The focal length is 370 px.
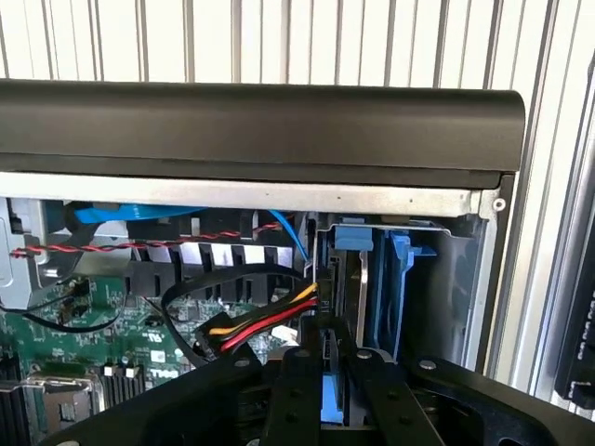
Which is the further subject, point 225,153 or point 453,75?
point 453,75

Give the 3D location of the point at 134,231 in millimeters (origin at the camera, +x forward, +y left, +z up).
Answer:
(225, 101, -3)

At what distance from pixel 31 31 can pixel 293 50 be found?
0.221 meters

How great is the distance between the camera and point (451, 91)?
13.8cm

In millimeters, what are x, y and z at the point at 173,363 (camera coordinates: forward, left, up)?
(339, 115, -128)

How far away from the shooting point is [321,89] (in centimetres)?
14.0

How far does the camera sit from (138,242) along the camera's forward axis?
229 millimetres

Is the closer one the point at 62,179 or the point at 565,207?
the point at 62,179

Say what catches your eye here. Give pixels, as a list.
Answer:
- disk [333, 401]

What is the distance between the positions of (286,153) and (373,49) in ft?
0.655

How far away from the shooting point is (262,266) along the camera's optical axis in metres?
0.224

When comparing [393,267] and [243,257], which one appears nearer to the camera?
[393,267]

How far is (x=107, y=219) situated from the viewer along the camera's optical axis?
6.55 inches

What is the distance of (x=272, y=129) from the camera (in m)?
0.138

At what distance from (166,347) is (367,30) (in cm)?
32.4

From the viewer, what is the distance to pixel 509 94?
0.444 ft

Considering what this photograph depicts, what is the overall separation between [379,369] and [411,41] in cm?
27.3

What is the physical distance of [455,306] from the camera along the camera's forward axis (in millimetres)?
184
